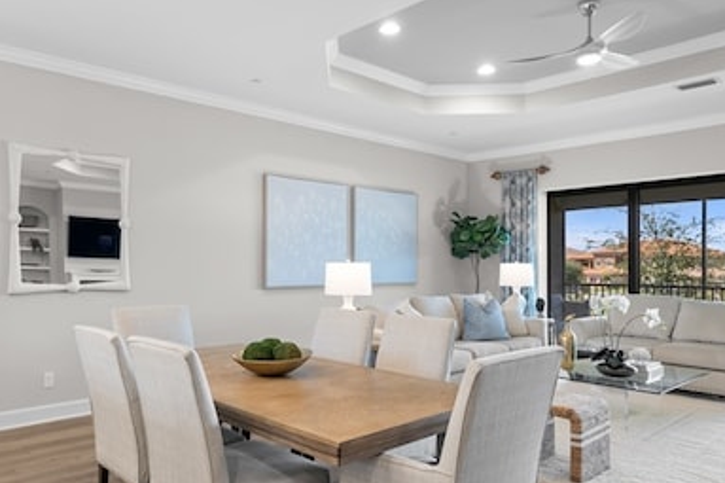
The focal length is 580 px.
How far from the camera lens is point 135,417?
2211mm

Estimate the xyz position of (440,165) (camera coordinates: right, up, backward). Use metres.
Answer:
(0.99, 0.98, -7.72)

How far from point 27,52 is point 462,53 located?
133 inches

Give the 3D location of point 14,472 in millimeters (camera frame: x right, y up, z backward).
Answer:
(-2001, -1324, -3117)

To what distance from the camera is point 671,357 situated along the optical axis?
5.39 metres

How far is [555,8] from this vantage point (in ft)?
13.5

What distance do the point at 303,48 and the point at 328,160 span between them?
2139 mm

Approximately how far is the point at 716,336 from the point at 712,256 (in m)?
1.28

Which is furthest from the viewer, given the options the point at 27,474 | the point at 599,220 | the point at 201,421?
the point at 599,220

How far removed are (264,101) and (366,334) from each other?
3.07m

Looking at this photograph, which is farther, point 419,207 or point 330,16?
point 419,207

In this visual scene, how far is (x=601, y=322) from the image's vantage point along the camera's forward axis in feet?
20.2

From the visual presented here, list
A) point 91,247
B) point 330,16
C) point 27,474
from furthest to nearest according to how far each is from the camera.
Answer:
point 91,247 → point 330,16 → point 27,474

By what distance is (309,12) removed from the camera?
143 inches

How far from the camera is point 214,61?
4.39 m

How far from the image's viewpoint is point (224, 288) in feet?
17.1

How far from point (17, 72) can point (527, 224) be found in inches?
226

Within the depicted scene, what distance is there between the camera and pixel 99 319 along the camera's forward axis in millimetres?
4401

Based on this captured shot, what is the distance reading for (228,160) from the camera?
5317 millimetres

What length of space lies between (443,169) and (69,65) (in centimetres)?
480

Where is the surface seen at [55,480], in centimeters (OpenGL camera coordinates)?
(-171, -133, -304)

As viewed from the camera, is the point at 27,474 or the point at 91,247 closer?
the point at 27,474

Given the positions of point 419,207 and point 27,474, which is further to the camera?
point 419,207
